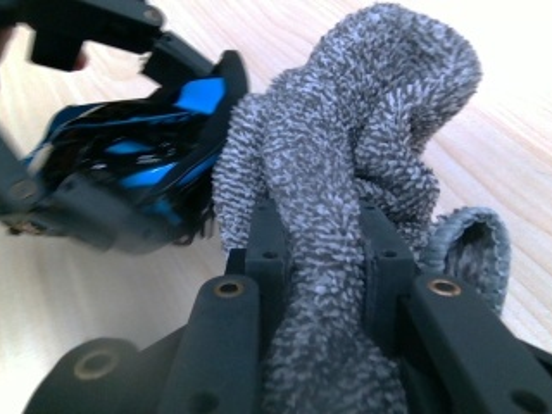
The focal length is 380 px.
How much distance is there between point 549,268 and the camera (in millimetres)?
171

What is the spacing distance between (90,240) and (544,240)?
197 mm

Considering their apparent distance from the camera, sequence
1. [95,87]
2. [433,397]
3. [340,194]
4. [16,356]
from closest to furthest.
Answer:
[433,397]
[340,194]
[16,356]
[95,87]

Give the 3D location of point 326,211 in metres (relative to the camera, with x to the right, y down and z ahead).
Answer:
(0.012, 0.001, 0.089)

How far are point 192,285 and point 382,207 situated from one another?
124 mm

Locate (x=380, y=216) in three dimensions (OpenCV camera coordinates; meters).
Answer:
(0.026, 0.002, 0.093)

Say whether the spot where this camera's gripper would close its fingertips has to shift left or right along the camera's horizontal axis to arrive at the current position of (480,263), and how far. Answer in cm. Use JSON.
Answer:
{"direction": "right", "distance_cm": 4.8}

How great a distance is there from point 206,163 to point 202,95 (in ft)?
0.142

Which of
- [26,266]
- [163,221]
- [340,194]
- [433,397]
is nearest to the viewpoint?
[433,397]

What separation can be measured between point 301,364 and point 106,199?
0.268ft

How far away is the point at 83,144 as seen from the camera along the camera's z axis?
0.134m

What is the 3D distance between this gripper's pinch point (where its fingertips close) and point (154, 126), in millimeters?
71

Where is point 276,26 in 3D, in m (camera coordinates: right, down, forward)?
(0.001, -0.140, 0.290)

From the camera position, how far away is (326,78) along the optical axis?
0.107 meters

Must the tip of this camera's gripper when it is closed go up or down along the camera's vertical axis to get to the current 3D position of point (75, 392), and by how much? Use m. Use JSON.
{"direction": "down", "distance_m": 0.018}

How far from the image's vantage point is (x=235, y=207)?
4.43 inches

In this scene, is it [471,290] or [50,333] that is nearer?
[471,290]

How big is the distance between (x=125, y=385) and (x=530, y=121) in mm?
239

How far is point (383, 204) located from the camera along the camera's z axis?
0.109m

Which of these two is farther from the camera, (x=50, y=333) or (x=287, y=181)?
(x=50, y=333)

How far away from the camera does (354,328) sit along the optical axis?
3.00 inches

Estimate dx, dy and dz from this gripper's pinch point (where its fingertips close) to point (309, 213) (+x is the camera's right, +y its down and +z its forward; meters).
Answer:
(-0.002, -0.005, -0.023)

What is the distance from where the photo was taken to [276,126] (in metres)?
0.103

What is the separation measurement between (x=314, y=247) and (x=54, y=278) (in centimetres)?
19.5

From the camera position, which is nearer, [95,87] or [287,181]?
[287,181]

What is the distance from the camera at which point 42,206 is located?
111 millimetres

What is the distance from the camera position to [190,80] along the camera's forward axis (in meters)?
0.154
